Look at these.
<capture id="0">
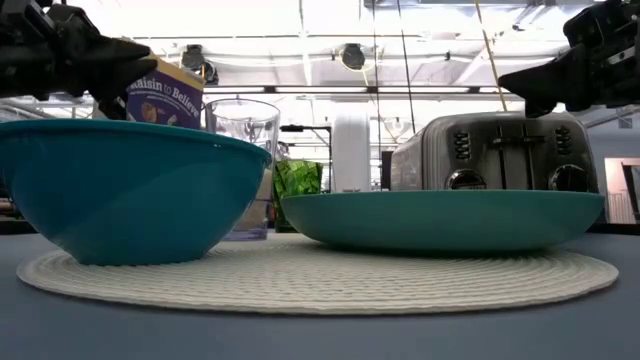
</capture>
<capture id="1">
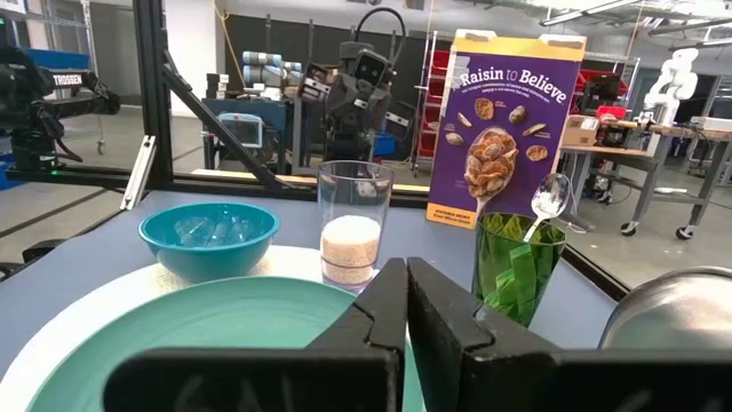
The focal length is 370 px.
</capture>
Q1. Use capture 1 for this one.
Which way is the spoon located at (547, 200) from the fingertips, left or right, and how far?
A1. Compared with the fingertips, the spoon located at (547, 200) sits off to the side by 18.1 cm to the right.

